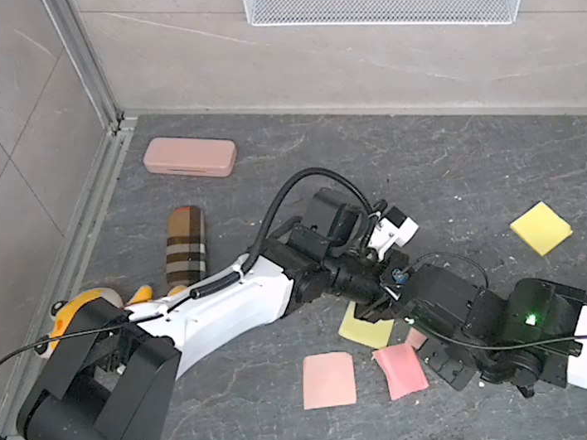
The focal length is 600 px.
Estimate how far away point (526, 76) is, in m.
1.21
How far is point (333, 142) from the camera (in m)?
1.19
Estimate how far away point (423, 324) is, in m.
0.57
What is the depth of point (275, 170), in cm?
114.6
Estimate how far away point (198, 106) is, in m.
1.27
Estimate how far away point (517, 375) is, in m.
0.51
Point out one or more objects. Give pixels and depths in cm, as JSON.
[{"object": "pink torn memo page", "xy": [328, 376], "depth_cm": 88.9}, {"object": "brown plaid cylinder", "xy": [186, 227], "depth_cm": 102.0}, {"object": "pink eraser case", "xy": [213, 157], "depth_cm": 113.2}]
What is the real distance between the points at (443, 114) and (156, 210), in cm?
58.4
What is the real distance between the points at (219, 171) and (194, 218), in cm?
12.2
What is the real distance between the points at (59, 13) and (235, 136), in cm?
37.2
